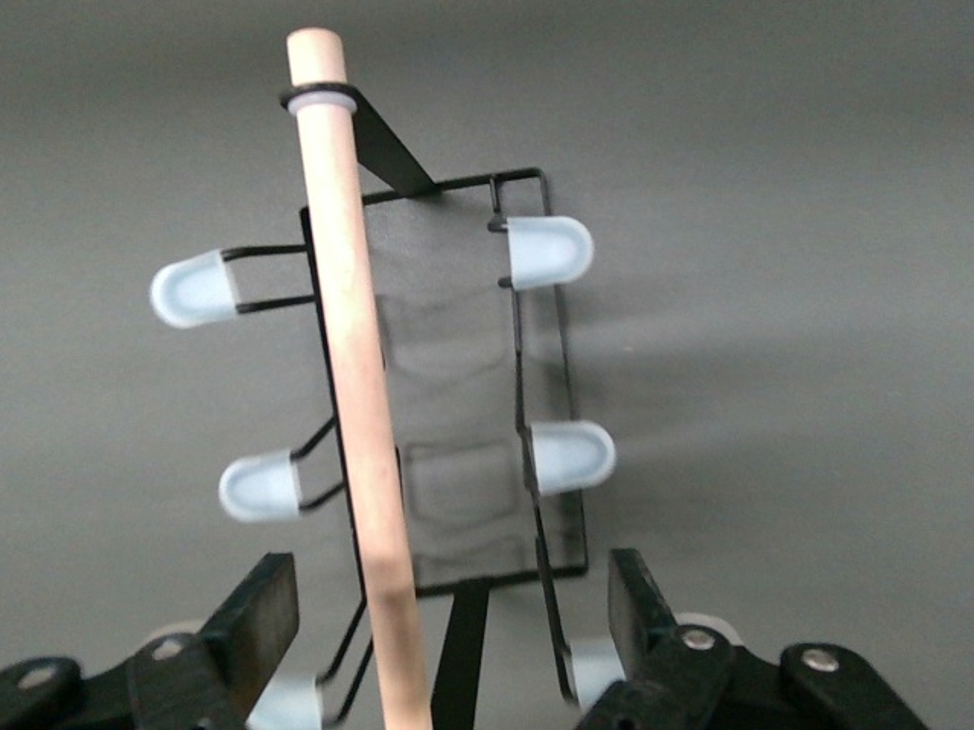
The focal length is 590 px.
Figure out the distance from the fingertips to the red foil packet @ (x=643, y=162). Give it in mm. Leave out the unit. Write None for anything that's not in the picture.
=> None
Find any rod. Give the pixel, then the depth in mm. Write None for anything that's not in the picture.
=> (x=358, y=397), 149 mm
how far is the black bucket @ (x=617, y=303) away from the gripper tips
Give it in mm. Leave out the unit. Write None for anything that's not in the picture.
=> None
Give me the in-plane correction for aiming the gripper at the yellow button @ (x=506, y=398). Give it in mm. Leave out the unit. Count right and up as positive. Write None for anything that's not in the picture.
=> None
